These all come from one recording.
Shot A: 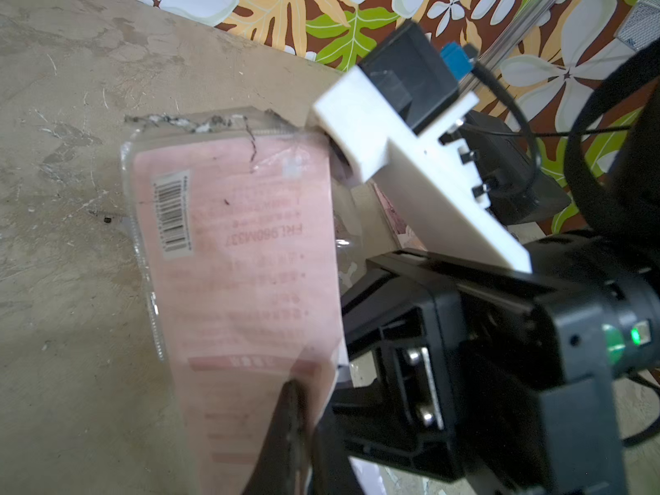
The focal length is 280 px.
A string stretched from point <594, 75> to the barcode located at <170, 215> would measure 0.824 meters.
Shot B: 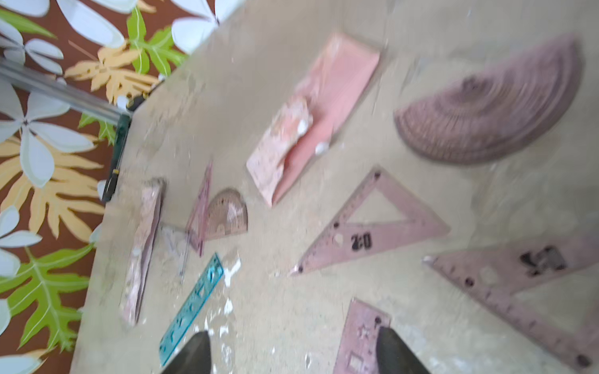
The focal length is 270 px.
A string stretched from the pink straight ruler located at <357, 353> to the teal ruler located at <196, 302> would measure 0.214 meters.
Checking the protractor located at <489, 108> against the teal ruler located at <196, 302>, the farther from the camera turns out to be the teal ruler.
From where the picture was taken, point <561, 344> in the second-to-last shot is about 0.068 meters away.
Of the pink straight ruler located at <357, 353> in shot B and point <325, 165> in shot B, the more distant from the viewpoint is point <325, 165> in shot B.
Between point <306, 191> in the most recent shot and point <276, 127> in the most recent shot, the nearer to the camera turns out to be point <306, 191> in the most recent shot.
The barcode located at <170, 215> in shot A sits 0.080 meters from the camera.
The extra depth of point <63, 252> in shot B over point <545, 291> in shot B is 0.509 meters.
